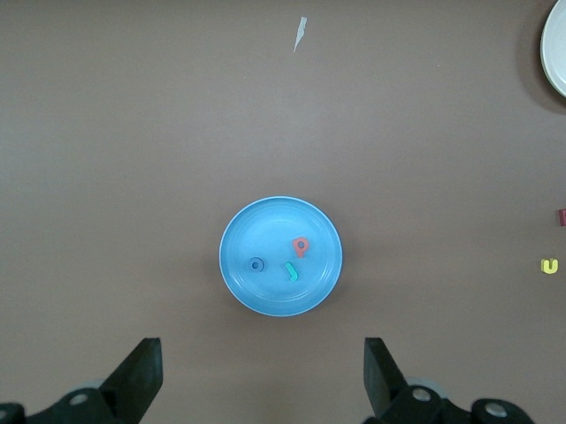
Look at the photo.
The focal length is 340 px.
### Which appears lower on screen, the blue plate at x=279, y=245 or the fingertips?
the fingertips

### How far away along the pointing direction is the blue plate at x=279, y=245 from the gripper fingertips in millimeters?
403 mm

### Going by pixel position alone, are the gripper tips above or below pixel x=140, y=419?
above

